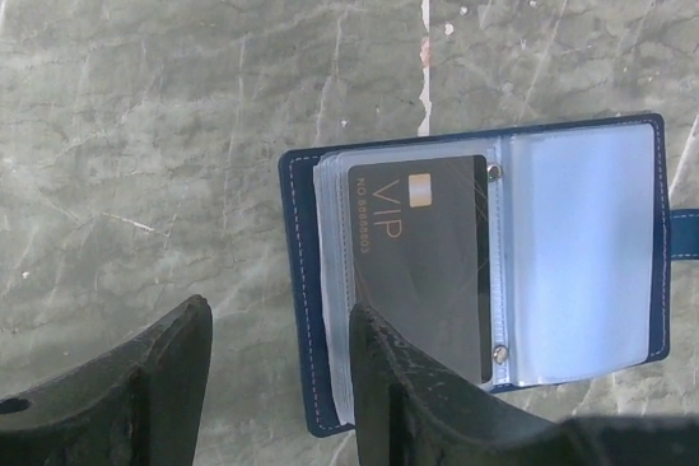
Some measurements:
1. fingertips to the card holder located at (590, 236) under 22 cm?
yes
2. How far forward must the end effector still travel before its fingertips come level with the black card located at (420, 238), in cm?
4.2 cm
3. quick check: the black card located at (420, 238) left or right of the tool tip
right
